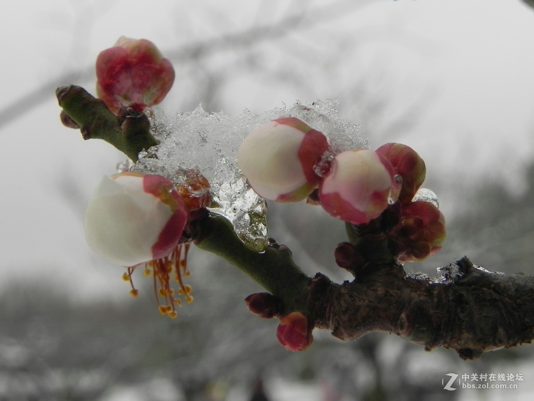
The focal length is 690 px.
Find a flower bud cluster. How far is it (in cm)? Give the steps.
Location: (344, 182)
Edges: (243, 141), (443, 226)
Apparent size = √((443 - 243)² + (226 - 141)²) = 217 px
Real size ≈ 2.3 cm
Depth = focal length × real size / apparent size = 690 × 2.3 / 217 = 7.3 cm
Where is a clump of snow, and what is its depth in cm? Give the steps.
Location: (221, 153)
Edges: (131, 168), (363, 137)
Apparent size = √((363 - 131)² + (168 - 137)²) = 234 px
Real size ≈ 2.9 cm
Depth = focal length × real size / apparent size = 690 × 2.9 / 234 = 8.6 cm
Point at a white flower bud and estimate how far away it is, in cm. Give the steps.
Location: (134, 218)
Edges: (85, 231), (184, 205)
Apparent size = √((184 - 85)² + (231 - 205)²) = 102 px
Real size ≈ 1.1 cm
Depth = focal length × real size / apparent size = 690 × 1.1 / 102 = 7.4 cm
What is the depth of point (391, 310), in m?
0.080
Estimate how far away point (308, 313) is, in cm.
8.3
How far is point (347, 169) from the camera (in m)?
0.072
